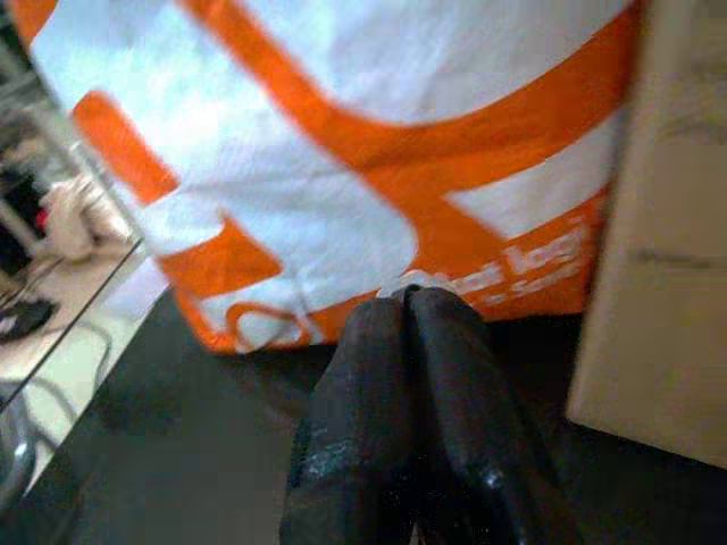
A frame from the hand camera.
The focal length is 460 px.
Operator: How far is the spot at pixel (155, 69) located from the spot at pixel (352, 164) (centimeters)?
Robot: 8.9
Operator: depth of the spot at pixel (110, 511)
Answer in centimeters.
Robot: 25.9
Operator: How far is the spot at pixel (176, 219) located from the spot at pixel (456, 393) (centimeters)?
Robot: 20.7
Operator: Length of the straight line joining the spot at pixel (110, 511) and the spot at pixel (495, 84) (centimeters)?
Robot: 29.5
Operator: Please identify which of the spot at pixel (456, 393) and the spot at pixel (191, 125) is nearest the camera.
Robot: spot at pixel (456, 393)
Operator: which one closer to camera, the spot at pixel (155, 69) or the spot at pixel (176, 219)?
Robot: spot at pixel (155, 69)
Operator: Of the spot at pixel (352, 164) and the spot at pixel (495, 84), which has the smaller depth?
Robot: spot at pixel (495, 84)
